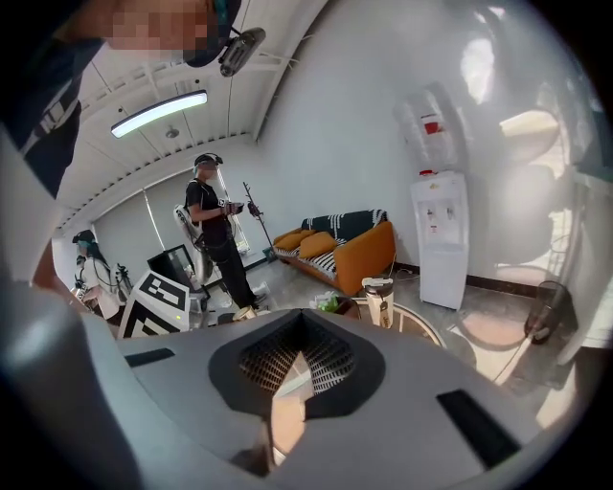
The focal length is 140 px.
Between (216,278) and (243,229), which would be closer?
(216,278)

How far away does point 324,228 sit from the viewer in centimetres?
203.8

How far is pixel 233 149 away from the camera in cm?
274.1

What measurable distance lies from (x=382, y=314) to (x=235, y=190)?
3.34 meters

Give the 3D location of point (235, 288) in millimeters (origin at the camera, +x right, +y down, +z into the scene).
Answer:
(-705, 499, 1378)

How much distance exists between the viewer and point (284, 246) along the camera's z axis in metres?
2.09

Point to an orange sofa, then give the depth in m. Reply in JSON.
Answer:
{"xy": [346, 251], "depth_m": 0.995}

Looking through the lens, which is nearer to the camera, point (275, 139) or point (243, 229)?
point (275, 139)

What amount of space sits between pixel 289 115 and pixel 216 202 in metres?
1.65

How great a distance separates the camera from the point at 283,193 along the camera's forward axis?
284.0 centimetres

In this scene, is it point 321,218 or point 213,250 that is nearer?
point 213,250

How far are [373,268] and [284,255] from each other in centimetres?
132.3

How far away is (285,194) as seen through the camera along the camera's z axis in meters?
2.77

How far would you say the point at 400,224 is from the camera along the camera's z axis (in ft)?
3.71

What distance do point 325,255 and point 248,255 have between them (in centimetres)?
223.5

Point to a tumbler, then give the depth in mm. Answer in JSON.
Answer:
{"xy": [380, 298], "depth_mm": 350}

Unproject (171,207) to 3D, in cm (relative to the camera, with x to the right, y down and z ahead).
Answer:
(-279.5, -71.1, 241.2)

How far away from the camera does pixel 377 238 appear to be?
113.8 centimetres

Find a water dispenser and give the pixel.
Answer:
(440, 233)

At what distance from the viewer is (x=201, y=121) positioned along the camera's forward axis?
170.9 centimetres
